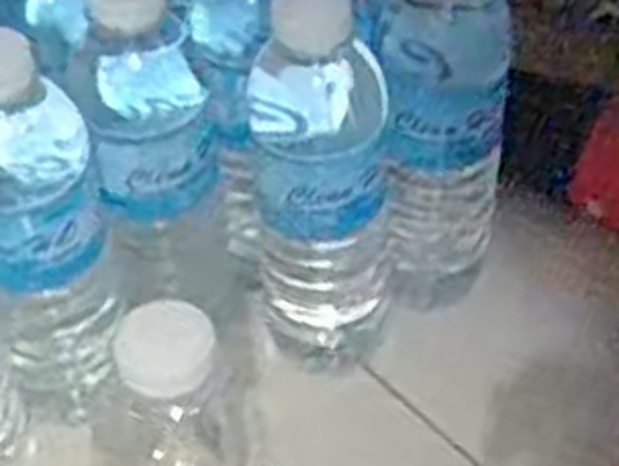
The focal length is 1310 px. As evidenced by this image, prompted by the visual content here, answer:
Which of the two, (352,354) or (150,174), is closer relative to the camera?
(150,174)

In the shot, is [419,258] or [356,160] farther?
[419,258]

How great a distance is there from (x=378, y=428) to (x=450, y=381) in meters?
0.05

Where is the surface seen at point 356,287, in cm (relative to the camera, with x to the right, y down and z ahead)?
(2.3, 2.7, 64.9)

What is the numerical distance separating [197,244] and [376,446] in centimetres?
13.0

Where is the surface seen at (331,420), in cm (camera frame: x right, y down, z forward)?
(1.1, 8.9, 62.1)

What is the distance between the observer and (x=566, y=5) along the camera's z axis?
31.30 inches

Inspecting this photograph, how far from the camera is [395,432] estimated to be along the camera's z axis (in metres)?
0.63

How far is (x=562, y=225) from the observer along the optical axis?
2.200 feet

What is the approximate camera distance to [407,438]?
625mm

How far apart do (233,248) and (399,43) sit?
5.05 inches

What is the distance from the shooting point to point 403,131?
1.910ft

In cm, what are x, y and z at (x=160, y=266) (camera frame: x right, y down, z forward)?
(-7.1, 1.6, 62.7)

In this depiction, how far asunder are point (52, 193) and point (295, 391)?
158mm

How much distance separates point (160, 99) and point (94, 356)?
123 mm

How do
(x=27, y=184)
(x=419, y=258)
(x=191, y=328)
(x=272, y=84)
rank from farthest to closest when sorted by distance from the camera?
(x=419, y=258), (x=272, y=84), (x=27, y=184), (x=191, y=328)

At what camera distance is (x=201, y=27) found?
0.64 meters

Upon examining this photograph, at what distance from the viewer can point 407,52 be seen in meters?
0.64

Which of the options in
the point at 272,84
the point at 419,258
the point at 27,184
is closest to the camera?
the point at 27,184

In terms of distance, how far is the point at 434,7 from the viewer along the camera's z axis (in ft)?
2.04

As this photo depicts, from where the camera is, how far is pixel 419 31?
632mm

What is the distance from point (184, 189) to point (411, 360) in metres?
0.15

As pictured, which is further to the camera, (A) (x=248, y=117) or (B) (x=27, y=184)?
(A) (x=248, y=117)
